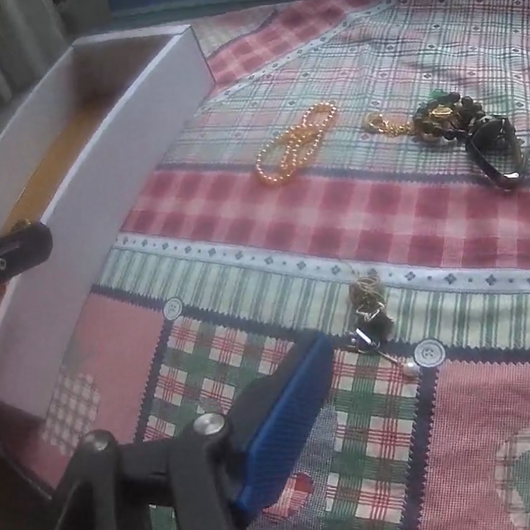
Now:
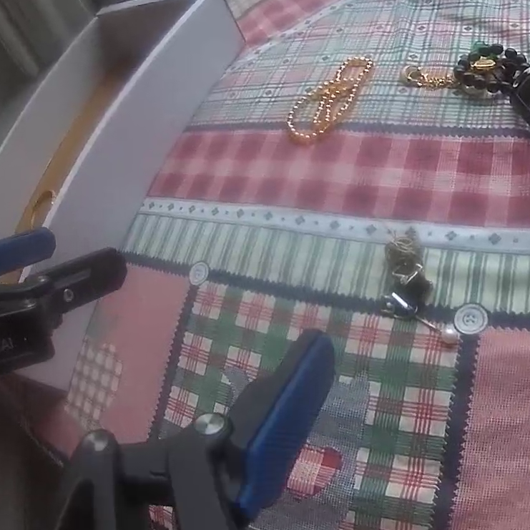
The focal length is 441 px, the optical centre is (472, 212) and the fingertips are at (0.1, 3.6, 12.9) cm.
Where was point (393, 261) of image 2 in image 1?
[356, 300]
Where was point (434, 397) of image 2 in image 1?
[397, 425]
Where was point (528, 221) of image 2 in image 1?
[482, 262]
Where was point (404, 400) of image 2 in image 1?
[370, 429]
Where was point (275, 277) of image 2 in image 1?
[246, 313]
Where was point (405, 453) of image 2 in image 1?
[372, 477]
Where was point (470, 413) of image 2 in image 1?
[431, 439]
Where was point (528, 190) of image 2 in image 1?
[481, 233]
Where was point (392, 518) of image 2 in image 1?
out of view
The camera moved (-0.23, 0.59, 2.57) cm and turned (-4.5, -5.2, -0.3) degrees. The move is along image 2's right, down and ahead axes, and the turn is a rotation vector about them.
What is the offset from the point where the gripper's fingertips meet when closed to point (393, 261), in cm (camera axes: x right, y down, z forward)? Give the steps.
Match in image 1: (356, 300)
Lens distortion: small
With the camera's turn undone = (356, 300) rotated by (4.5, 5.2, 0.3) degrees = (399, 263)
Shift in x = 399 - 393 = 6 px, too small to triangulate
Depth ≈ 32.5 cm
Right of the camera = (x - centre x) · depth / focal length = (393 - 472) · 32.5 / 441 = -5.8 cm
Down from the camera = (y - centre y) · depth / focal length = (261 - 212) · 32.5 / 441 = 3.6 cm
From the fingertips = (right, down, depth) - fingertips = (-5.8, 3.6, 32.5) - (0.1, 3.6, 12.9) = (-5.9, 0.0, 19.6) cm
If I closed now, would that point be between the fingertips? no
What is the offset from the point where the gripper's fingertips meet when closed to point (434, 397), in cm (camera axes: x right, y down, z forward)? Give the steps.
Match in image 1: (397, 425)
Lens distortion: too large to triangulate
Depth ≈ 27.1 cm
Right of the camera ≈ -2.5 cm
Down from the camera ≈ 12.1 cm
From the fingertips = (right, down, depth) - fingertips = (-2.5, 12.1, 27.1) - (0.1, 3.6, 12.9) = (-2.6, 8.5, 14.2) cm
If I closed now, would that point be between the fingertips? no
